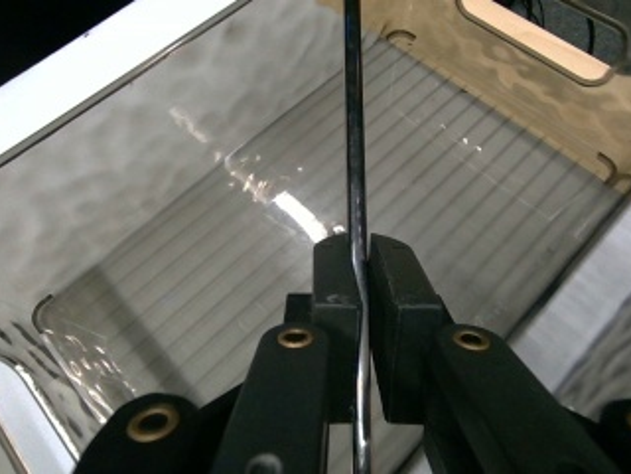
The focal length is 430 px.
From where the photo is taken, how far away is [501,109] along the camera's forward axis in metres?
0.23

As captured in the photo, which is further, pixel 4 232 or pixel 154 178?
pixel 154 178

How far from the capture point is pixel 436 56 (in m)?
0.25

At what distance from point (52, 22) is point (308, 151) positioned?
20.2 centimetres

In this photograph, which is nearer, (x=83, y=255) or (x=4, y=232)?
(x=4, y=232)

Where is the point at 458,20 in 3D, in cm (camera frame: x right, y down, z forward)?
(7.6, -11.5, 22.7)

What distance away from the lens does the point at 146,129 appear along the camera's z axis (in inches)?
6.96

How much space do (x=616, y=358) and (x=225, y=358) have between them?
16.3 cm

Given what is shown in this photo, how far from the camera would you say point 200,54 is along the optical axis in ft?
0.56

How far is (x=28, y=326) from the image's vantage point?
18.7 centimetres

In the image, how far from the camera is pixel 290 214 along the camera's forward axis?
8.32 inches

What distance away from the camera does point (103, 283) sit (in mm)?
202

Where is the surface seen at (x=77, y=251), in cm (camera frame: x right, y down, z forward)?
(-10.8, 0.7, 19.4)

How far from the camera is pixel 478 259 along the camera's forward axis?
0.20 metres

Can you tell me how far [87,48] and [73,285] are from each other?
15.9 centimetres

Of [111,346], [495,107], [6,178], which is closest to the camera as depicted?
[6,178]

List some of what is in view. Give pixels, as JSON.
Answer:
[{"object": "thin metal rod", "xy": [351, 119]}]

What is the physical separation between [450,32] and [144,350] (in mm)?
226
